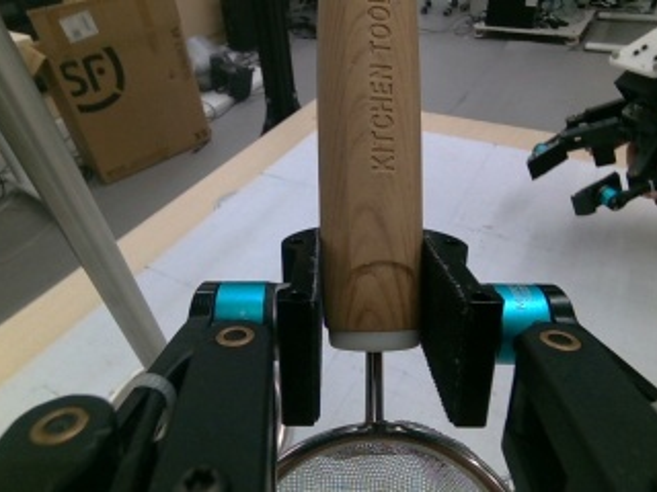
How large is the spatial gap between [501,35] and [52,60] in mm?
2720

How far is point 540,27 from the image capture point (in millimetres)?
2803

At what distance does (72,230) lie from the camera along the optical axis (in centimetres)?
20.1

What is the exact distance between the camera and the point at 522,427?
0.230ft

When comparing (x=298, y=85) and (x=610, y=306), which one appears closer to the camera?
(x=610, y=306)

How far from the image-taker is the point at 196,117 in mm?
1982

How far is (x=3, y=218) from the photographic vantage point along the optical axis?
5.565ft

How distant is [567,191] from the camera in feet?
1.707

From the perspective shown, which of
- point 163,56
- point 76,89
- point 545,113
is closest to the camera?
point 76,89

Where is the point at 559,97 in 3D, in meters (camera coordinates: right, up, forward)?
(1.148, 0.741, 2.204)

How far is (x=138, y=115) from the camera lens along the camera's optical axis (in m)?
1.794

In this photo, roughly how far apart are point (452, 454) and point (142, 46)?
1.942 m

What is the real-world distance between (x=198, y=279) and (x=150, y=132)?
163.3 centimetres

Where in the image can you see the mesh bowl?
(384,464)

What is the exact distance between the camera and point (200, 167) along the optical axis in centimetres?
191.5

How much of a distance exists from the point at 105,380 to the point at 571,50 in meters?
3.187

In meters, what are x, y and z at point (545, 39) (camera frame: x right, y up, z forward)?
(1.413, 1.348, 2.889)

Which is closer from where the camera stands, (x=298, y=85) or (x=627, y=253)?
(x=627, y=253)
